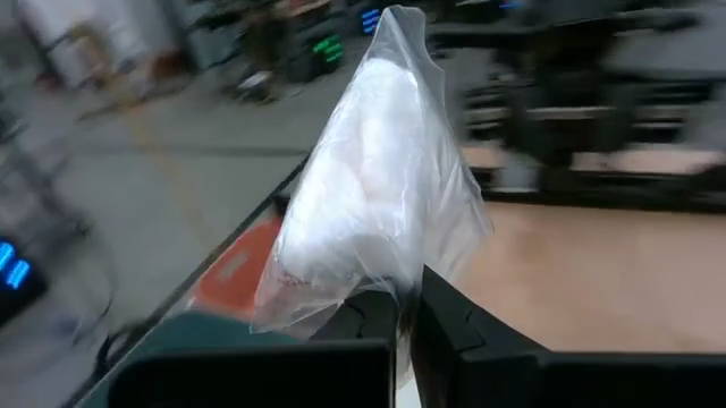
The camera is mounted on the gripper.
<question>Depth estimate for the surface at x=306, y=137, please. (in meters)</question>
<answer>3.1</answer>
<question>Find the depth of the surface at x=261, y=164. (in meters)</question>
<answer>2.8</answer>
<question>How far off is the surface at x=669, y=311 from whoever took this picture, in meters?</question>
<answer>0.4</answer>
